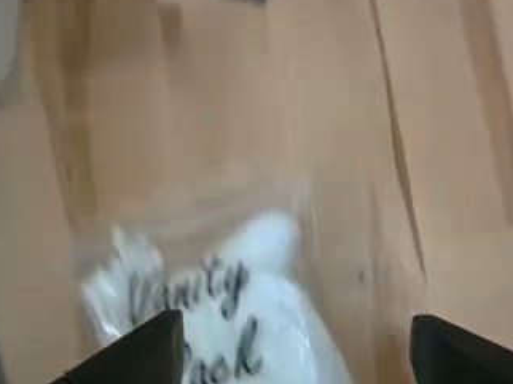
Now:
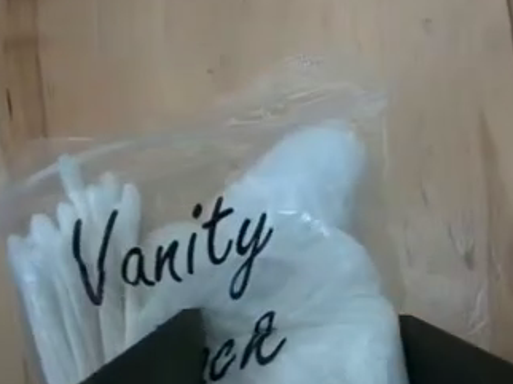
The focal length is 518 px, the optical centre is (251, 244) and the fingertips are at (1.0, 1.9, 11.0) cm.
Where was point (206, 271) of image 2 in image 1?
[205, 301]
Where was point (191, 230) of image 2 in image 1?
[197, 275]
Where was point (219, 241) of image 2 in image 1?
[214, 283]
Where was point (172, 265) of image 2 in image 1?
[185, 297]
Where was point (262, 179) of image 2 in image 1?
[238, 245]
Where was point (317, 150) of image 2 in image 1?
[270, 229]
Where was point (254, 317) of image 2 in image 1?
[239, 331]
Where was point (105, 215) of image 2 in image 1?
[144, 267]
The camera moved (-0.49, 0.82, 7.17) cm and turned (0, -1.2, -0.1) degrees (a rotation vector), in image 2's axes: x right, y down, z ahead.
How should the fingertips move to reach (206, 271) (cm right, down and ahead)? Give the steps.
In image 1: (205, 301)
Lens distortion: too large to triangulate
Depth by eye ≈ 10.4 cm
Right of the camera = (x - centre x) · depth / focal length = (206 - 251) · 10.4 / 518 = -0.9 cm
Down from the camera = (y - centre y) · depth / focal length = (271 - 244) · 10.4 / 518 = 0.5 cm
From the fingertips = (right, down, depth) - fingertips = (-0.9, 0.5, 10.4) - (1.0, 1.9, 11.0) = (-1.9, -1.4, -0.6) cm
Between the fingers? maybe
